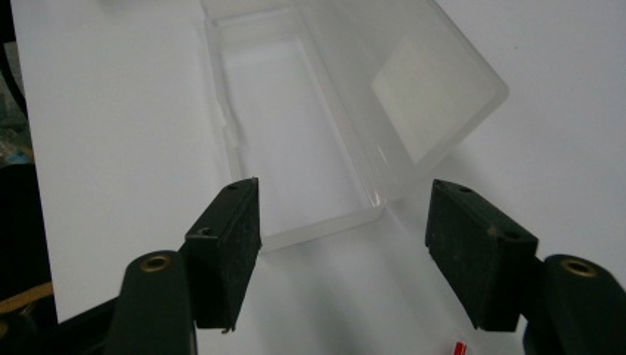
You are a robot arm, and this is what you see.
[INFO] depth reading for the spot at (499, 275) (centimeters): 7.0
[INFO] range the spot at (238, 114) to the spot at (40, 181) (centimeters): 12.6
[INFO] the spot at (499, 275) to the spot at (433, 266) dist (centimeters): 9.6
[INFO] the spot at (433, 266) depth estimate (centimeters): 16.1
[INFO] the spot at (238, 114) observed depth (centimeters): 21.6
